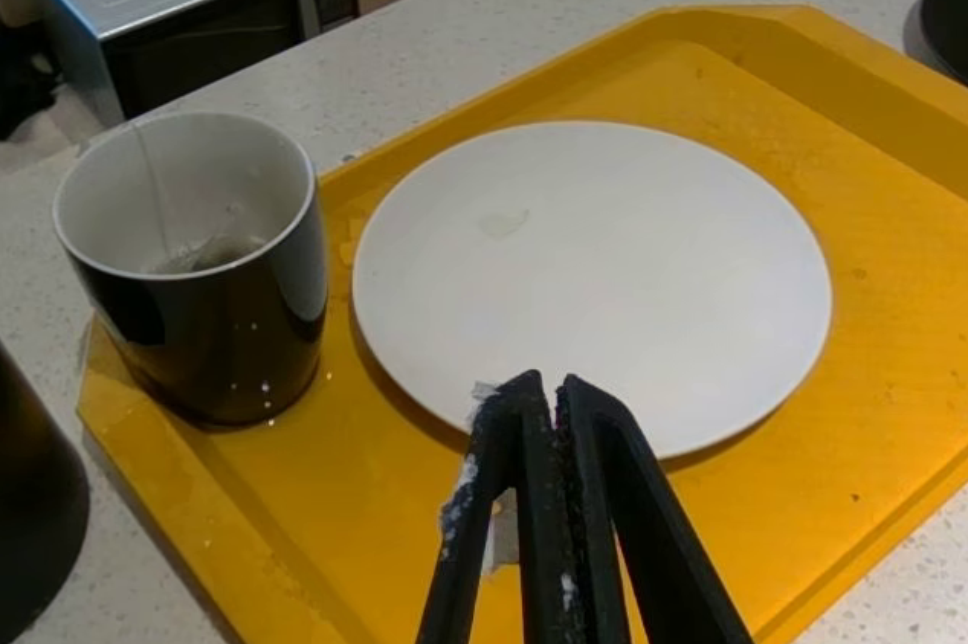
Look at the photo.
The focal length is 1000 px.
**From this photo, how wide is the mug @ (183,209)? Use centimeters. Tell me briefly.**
In reality, the mug @ (183,209) is 8.3 centimeters wide.

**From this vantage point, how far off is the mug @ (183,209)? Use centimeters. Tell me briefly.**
The estimated depth of the mug @ (183,209) from the camera is 38.2 centimeters.

